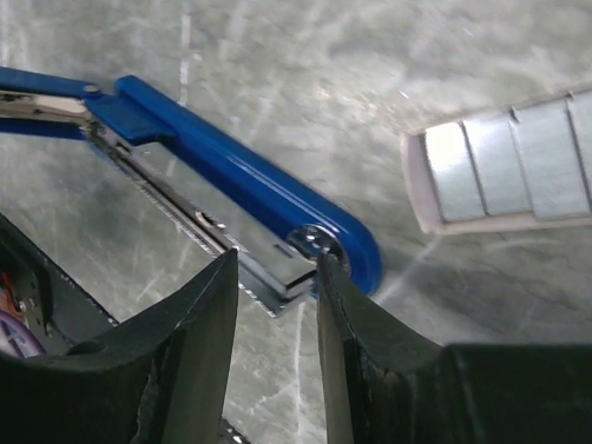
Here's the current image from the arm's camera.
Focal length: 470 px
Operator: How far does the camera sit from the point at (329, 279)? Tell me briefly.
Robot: 4.6 in, roughly.
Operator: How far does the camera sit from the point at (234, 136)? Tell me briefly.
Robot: 7.4 in, roughly.
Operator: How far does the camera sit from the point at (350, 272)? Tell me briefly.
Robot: 6.3 in, roughly.
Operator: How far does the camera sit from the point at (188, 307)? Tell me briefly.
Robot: 3.8 in, roughly.
